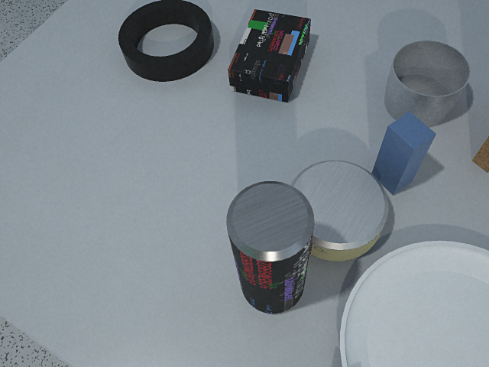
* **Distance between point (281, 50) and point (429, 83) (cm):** 16
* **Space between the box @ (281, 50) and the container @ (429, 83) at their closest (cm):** 9
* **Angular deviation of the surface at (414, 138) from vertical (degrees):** 90
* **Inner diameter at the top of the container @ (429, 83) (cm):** 7
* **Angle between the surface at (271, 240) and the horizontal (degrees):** 0
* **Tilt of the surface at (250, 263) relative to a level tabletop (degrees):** 90
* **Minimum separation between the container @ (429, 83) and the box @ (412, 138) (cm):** 4
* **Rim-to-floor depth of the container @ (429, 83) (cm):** 4
